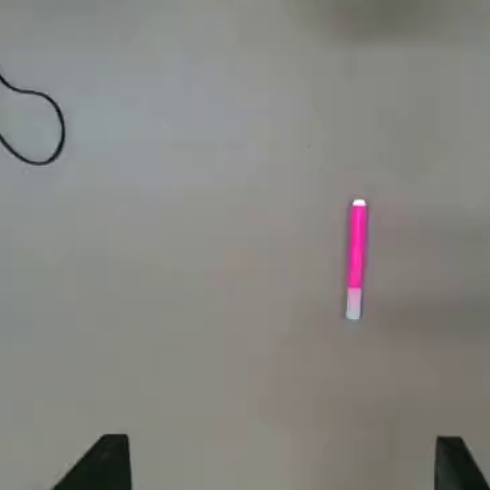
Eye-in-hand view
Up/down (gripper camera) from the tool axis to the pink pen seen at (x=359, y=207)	up
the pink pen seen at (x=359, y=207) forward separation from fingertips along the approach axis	16.6 in
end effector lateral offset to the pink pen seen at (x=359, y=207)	2.0 in right
